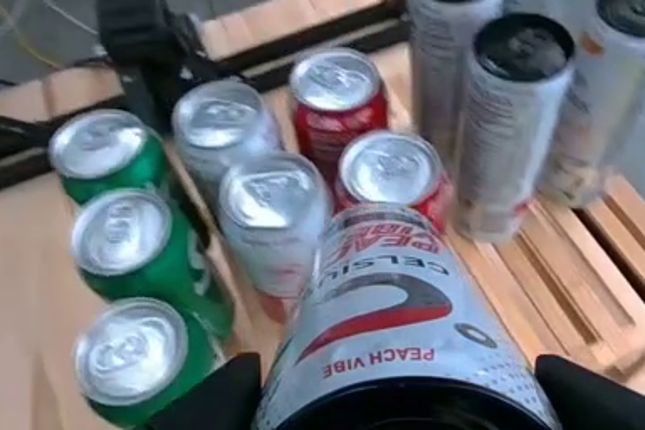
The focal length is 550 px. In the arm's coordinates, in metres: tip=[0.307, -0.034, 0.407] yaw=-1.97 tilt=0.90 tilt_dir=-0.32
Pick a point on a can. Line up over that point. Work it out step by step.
Can: pixel (385, 343)
Where the gripper would land: (414, 373)
Gap right in the image ≈ -0.005 m
Gap up in the image ≈ -0.004 m
Image right, in the arm's axes = (cos(yaw), sin(yaw)) = (cos(-1.97), sin(-1.97)) = (-0.389, -0.921)
Image up, in the arm's axes = (-sin(yaw), cos(yaw)) = (0.921, -0.389)
Move = gap right × image right + gap up × image up = -0.005 × (-0.389, -0.921) + (-0.004) × (0.921, -0.389) = (-0.002, 0.006) m
Target = tip + move = (0.307, -0.034) + (-0.002, 0.006) = (0.305, -0.028) m
Distance to move = √((-0.002)² + 0.006²) = 0.006 m
Already lined up (within 0.02 m)? 0.006 < 0.02, so yes
